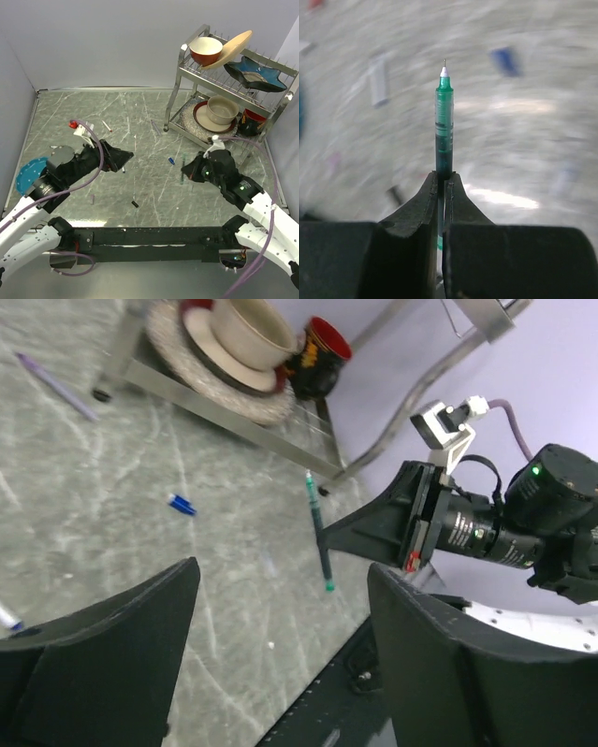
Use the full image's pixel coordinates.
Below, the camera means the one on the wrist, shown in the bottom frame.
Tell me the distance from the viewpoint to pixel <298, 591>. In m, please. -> 0.535m.
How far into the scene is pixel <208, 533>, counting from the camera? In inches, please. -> Roughly 18.8in from the viewpoint.
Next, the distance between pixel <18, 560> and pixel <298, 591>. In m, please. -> I get 0.335m.
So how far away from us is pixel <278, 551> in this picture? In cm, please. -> The depth is 54.4cm.
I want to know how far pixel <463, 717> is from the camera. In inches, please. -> About 2.5in.
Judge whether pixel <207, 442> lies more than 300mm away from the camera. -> yes
